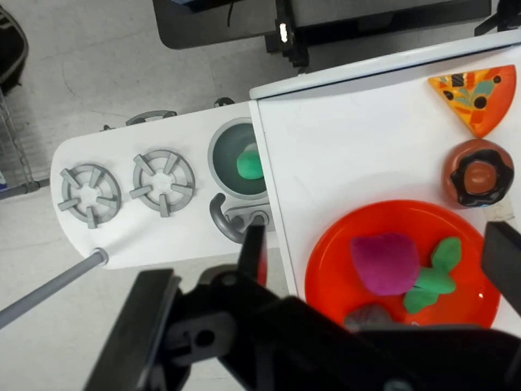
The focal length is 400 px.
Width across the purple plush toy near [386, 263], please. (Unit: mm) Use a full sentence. From the image, the width of the purple plush toy near [386, 263] is estimated at 59 mm.
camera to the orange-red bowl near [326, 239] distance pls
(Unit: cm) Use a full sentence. The camera sees the orange-red bowl near [326, 239] at a depth of 38.7 cm.
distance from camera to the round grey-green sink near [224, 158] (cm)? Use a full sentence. The z-distance from the camera to the round grey-green sink near [224, 158] is 79.1 cm.
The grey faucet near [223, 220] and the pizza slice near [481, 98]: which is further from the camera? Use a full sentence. In this photo, of the grey faucet near [223, 220] and the pizza slice near [481, 98], the more distant one is the grey faucet.
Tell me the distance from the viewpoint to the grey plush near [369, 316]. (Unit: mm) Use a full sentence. Looking through the camera, the grey plush near [369, 316] is about 379 mm away.
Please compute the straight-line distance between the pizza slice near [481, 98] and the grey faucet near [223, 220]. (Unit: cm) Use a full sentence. Taking depth into account, the pizza slice near [481, 98] and the grey faucet near [223, 220] are 44.7 cm apart.
